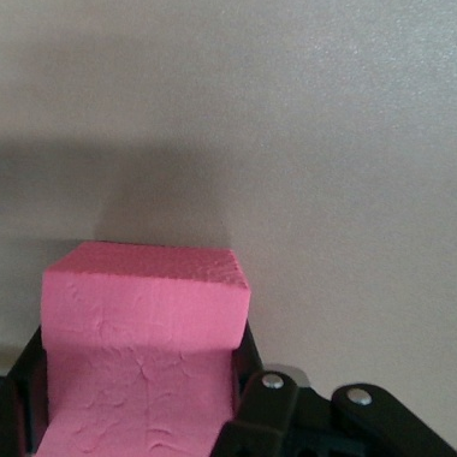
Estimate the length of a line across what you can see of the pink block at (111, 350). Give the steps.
Real size ≈ 5.4 cm
Edge pixels: (45, 348), (229, 354)
Apparent size = √((229 - 45)² + (354 - 348)²) = 184 px
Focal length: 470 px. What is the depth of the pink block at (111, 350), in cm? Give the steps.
Distance = focal length · real size / apparent size = 470 · 5.4 / 184 = 13.8 cm
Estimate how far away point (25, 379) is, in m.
0.121
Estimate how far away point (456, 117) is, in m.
0.168
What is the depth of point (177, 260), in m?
0.161
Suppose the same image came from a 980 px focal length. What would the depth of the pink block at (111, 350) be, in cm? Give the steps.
Distance = focal length · real size / apparent size = 980 · 5.4 / 184 = 28.8 cm
